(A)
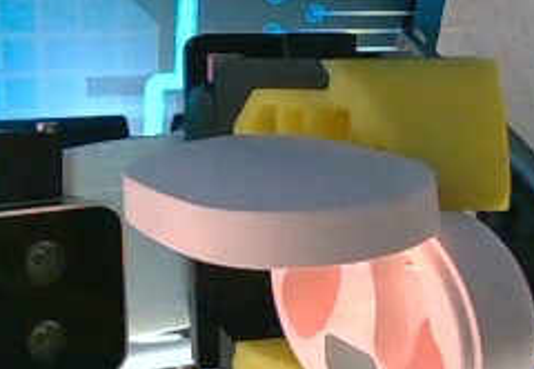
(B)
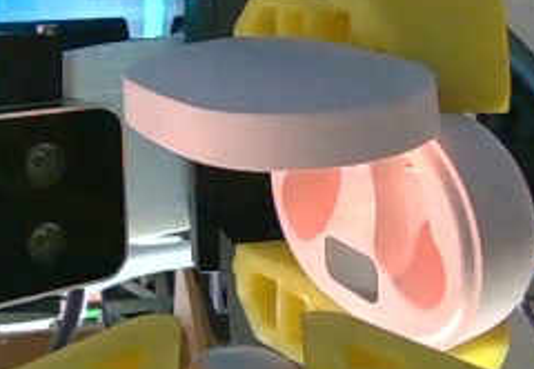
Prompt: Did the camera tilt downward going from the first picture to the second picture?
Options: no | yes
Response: yes

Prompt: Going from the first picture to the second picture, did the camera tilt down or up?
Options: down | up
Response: down

